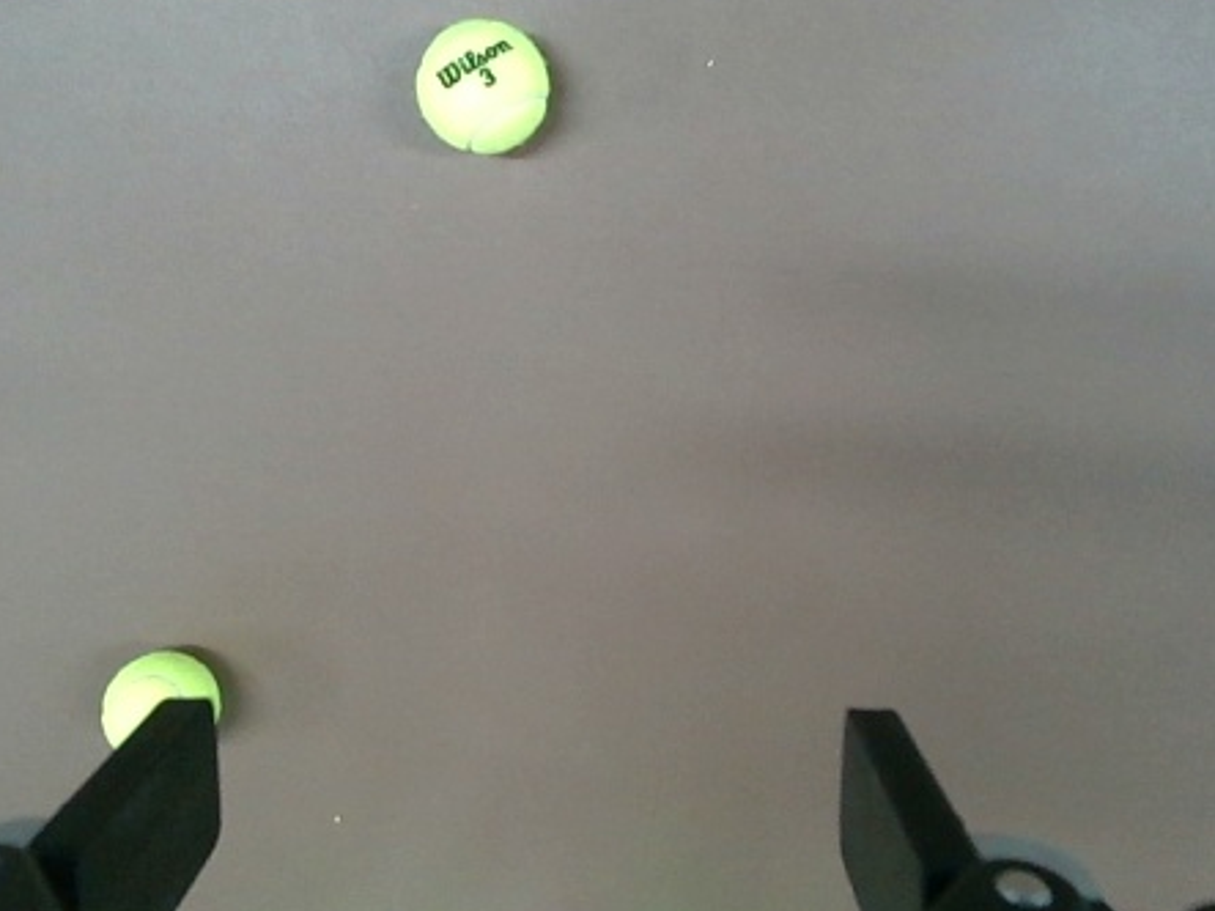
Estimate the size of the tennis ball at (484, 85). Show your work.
Physical size: about 6.6 cm
Endpoints: (484, 20), (484, 152)
Size in the image = 152 - 20 = 132 px
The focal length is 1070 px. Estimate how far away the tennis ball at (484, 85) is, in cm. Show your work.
Distance = focal length * physical size / size in the image = 1070 * 6.6 / 132 = 53.5 cm
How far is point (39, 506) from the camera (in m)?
0.657
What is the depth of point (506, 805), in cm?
69.0
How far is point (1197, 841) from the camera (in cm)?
67.8
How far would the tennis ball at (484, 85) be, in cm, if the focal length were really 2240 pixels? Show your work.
Distance = focal length * physical size / size in the image = 2240 * 6.6 / 132 = 112.0 cm
